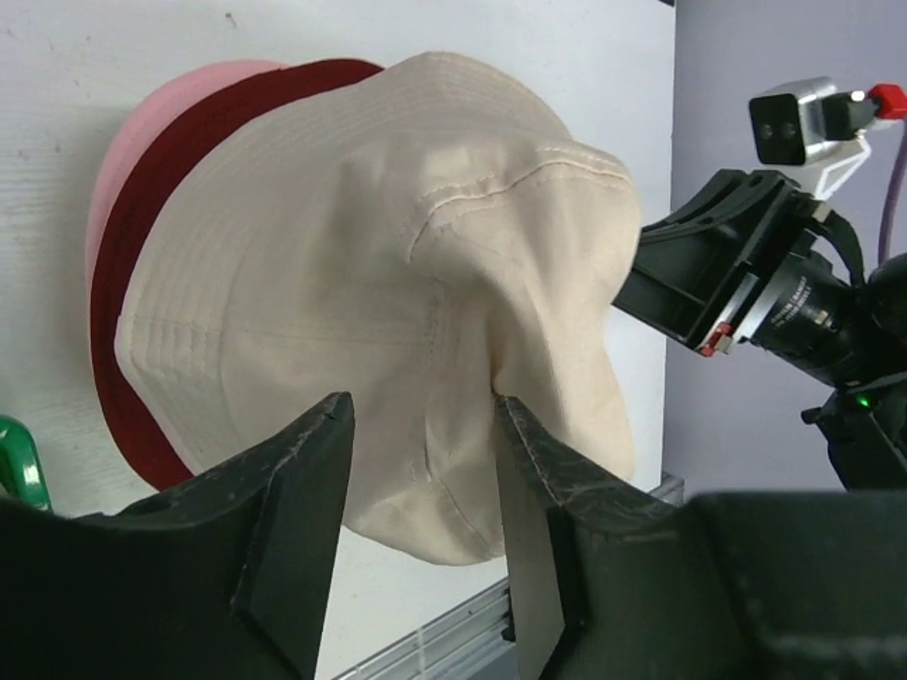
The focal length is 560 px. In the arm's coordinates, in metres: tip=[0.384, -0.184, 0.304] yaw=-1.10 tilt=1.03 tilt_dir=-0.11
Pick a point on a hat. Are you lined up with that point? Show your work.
Hat: pixel (398, 237)
Where the gripper would land if lowered vertically: (322, 384)
Offset right in the picture ≈ 0.002 m
Offset up in the picture ≈ 0.046 m
Picture right, in the arm's axes = (cos(yaw), sin(yaw)) = (cos(-1.10), sin(-1.10)) = (0.454, -0.891)
Picture up, in the arm's axes = (-sin(yaw), cos(yaw)) = (0.891, 0.454)
Move = offset right × picture right + offset up × picture up = 0.002 × (0.454, -0.891) + 0.046 × (0.891, 0.454) = (0.042, 0.019) m
New position = tip + move = (0.384, -0.184) + (0.042, 0.019) = (0.426, -0.165) m
Length of the move = √(0.042² + 0.019²) = 0.046 m
Lined up (within 0.02 m)? 0.046 ≥ 0.02, so no
